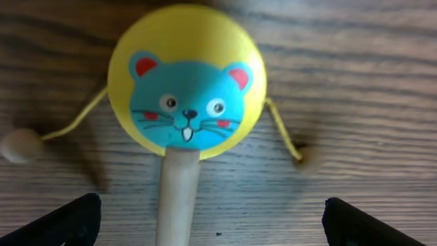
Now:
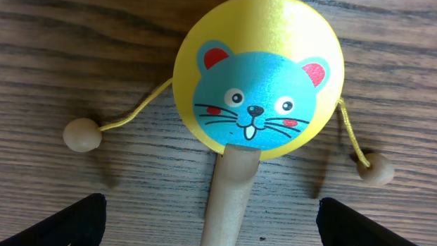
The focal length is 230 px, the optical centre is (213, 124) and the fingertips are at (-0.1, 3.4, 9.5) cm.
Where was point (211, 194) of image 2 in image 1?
[160, 195]
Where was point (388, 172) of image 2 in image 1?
[320, 163]
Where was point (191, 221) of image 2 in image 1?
[147, 223]
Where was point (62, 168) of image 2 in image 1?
[6, 180]
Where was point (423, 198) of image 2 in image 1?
[354, 183]
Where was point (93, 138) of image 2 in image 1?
[33, 148]
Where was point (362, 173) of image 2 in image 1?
[296, 166]
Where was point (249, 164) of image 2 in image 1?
[190, 164]
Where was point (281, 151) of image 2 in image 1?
[218, 150]
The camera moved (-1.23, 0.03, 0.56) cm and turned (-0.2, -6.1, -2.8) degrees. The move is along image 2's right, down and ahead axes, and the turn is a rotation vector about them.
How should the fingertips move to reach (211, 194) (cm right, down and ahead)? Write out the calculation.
In image 1: (160, 195)
Lens distortion: small
Corrected for the turn = (160, 195) rotated by (0.2, 6.1, 2.8) degrees = (182, 191)
Shift in x = 182 - 211 = -29 px
Pixels from centre = 182 - 213 = -31 px
Depth = (focal length * move right - pixels from centre * move ahead) / shift = (230 * (-1.23) - (-31) * 0.56) / (-29) = (-282.9 - (-17.36)) / (-29) = -265.54 / (-29) = 9.2 cm
Right of the camera = (x - centre x) * depth / focal length = (211 - 213) * 9.2 / 230 = -0.1 cm
Down from the camera = (y - centre y) * depth / focal length = (194 - 124) * 9.2 / 230 = 2.8 cm
From the fingertips = (right, down, depth) - fingertips = (-0.1, 2.8, 9.2) - (-0.1, 3.4, 9.5) = (0.0, -0.6, -0.3) cm
Would the fingertips close on that exact spot? yes
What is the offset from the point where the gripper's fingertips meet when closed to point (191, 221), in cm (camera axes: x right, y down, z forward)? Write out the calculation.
In image 1: (147, 223)
Lens distortion: small
Corrected for the turn = (147, 223) rotated by (0.2, 6.1, 2.8) degrees = (168, 217)
Shift in x = 168 - 191 = -23 px
Pixels from centre = 168 - 213 = -45 px
Depth = (focal length * move right - pixels from centre * move ahead) / shift = (230 * (-1.23) - (-45) * 0.56) / (-23) = (-282.9 - (-25.2)) / (-23) = -257.7 / (-23) = 11.2 cm
Right of the camera = (x - centre x) * depth / focal length = (191 - 213) * 11.2 / 230 = -1.1 cm
Down from the camera = (y - centre y) * depth / focal length = (221 - 124) * 11.2 / 230 = 4.7 cm
From the fingertips = (right, down, depth) - fingertips = (-1.1, 4.7, 11.2) - (-0.1, 3.4, 9.5) = (-1.0, 1.3, 1.7) cm
Would the fingertips close on that exact spot? no
